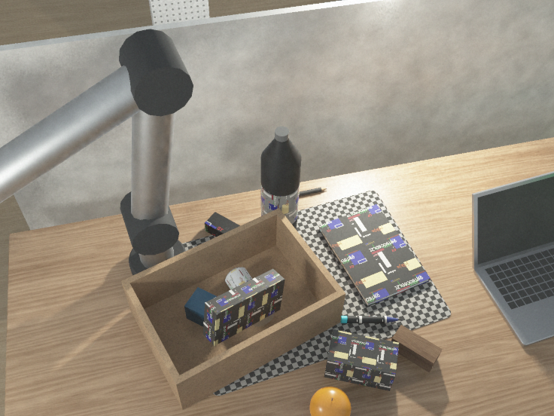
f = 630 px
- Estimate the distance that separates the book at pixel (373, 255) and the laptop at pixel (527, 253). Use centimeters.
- 36 cm
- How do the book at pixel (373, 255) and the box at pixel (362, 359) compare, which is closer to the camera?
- The box is nearer the lens.
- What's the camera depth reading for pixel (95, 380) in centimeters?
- About 127 cm from the camera.
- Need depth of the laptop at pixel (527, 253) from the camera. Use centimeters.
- Its depth is about 148 cm.
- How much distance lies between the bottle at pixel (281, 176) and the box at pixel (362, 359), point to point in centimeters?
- My estimate is 41 cm.
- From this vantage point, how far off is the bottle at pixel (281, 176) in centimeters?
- Close to 134 cm.
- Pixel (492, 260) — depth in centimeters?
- 146 cm.
